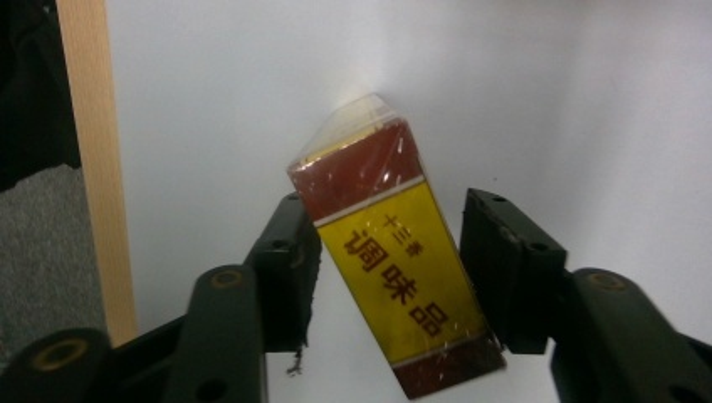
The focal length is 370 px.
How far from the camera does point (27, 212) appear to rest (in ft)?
2.890

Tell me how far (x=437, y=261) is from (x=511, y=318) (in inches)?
1.11

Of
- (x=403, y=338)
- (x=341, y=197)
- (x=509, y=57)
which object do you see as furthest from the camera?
(x=509, y=57)

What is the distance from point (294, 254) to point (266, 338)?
1.9 centimetres

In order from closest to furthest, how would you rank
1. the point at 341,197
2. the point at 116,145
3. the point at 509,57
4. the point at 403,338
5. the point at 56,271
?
the point at 341,197, the point at 403,338, the point at 509,57, the point at 116,145, the point at 56,271

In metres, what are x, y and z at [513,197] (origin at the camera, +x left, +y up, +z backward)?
(-0.085, 0.002, -0.197)

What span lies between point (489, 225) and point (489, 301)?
0.058 ft

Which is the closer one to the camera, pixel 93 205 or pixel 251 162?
pixel 251 162

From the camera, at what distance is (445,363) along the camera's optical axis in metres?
0.084

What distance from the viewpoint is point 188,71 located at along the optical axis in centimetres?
17.6

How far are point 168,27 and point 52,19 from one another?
76 mm

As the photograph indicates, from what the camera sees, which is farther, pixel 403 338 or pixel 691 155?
pixel 691 155

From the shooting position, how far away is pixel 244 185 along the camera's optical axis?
19.5cm

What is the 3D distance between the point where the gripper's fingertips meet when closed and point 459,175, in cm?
9.5

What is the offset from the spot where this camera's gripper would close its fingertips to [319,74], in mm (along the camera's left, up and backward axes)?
(26, 68, -64)

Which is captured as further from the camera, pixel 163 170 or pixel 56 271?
pixel 56 271

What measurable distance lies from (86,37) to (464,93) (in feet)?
0.630

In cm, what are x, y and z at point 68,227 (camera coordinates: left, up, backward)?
(70.9, -6.5, -89.3)

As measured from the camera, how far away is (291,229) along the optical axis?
0.267 feet

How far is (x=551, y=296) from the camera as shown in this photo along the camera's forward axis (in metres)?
0.073

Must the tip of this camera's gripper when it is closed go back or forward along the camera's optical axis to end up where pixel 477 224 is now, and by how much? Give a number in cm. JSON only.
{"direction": "back", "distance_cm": 1.8}

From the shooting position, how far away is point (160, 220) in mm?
201

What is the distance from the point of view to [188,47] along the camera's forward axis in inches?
6.80

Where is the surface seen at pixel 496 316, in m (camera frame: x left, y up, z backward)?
(-0.031, -0.026, -0.081)

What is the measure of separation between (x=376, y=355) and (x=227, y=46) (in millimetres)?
196

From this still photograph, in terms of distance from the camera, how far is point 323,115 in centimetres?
18.3

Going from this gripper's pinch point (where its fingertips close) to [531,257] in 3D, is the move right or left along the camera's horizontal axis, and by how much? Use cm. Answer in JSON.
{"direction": "right", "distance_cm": 2.5}
